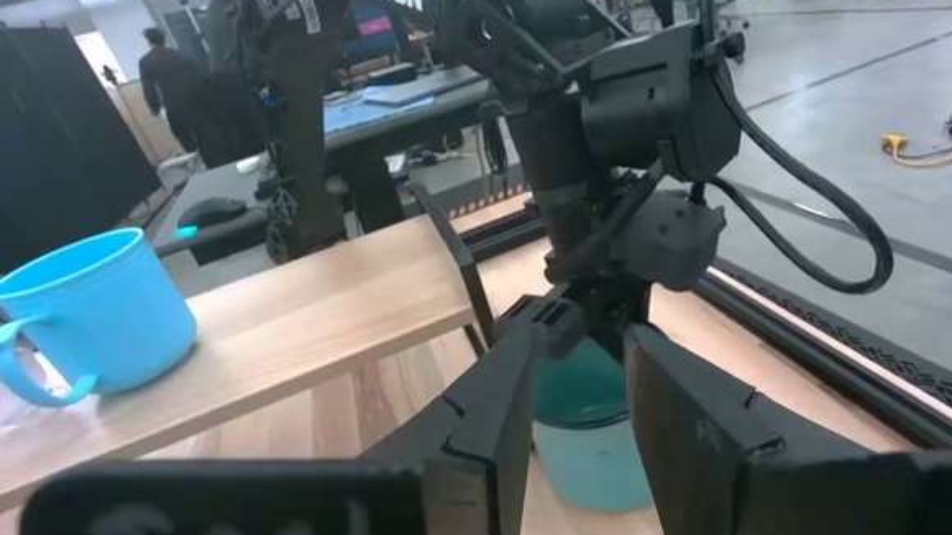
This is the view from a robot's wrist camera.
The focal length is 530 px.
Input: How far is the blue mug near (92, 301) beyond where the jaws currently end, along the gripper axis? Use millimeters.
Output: 194 mm
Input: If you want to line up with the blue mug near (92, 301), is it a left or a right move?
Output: left
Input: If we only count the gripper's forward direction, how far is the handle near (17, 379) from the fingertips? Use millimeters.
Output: 151 mm
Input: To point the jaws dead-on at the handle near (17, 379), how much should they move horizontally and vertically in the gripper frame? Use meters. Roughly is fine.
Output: left 0.29 m, down 0.11 m
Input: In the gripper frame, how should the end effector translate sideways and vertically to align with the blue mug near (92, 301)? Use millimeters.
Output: left 277 mm, down 85 mm
